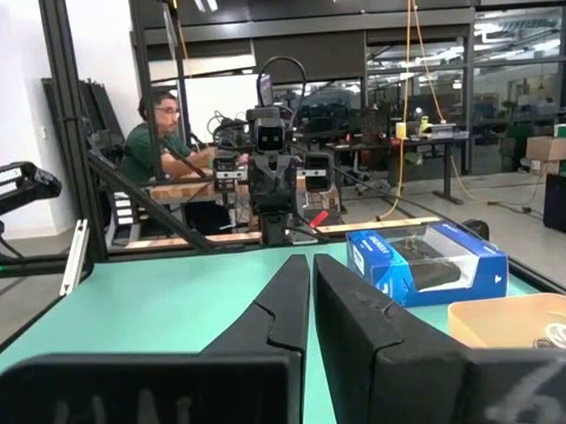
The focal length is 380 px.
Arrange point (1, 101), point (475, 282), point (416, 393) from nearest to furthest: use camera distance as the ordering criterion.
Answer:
point (416, 393) → point (475, 282) → point (1, 101)

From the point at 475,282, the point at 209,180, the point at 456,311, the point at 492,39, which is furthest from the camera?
the point at 492,39

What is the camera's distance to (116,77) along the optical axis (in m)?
3.795

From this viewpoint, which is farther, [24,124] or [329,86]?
[329,86]

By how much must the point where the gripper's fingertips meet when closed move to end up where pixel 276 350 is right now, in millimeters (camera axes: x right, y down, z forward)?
(-11, 4, -51)

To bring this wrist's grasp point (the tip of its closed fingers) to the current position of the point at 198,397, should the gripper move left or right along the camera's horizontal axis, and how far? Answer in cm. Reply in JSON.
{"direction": "left", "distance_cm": 1.8}

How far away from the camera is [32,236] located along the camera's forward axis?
3902 mm

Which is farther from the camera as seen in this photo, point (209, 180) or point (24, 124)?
point (24, 124)

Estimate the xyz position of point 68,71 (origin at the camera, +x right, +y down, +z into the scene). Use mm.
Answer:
(-393, -259, 691)

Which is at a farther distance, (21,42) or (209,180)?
(21,42)

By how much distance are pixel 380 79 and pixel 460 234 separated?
166.51 inches

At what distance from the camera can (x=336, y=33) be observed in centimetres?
437.4

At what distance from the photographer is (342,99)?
4.395 m

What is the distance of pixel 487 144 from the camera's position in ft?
15.175

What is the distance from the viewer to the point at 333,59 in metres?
4.421

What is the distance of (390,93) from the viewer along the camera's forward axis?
4462 millimetres

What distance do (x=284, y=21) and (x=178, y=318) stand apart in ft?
14.845

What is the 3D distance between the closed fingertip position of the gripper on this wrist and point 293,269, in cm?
1.7

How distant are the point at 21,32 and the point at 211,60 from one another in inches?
77.15

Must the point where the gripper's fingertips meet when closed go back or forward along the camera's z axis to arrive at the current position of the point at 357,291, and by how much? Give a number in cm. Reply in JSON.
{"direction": "back", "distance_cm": 3.1}

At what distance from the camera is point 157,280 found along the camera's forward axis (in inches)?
26.39

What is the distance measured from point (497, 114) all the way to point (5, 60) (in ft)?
17.229

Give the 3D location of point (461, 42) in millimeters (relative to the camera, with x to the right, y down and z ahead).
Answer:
(2057, -1948, 4358)

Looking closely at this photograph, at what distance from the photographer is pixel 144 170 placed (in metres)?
2.030

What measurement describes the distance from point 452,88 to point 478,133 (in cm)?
63.6

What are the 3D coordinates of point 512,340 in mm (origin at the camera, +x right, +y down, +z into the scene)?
(236, 133, 393)

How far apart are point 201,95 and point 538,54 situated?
397.8 centimetres
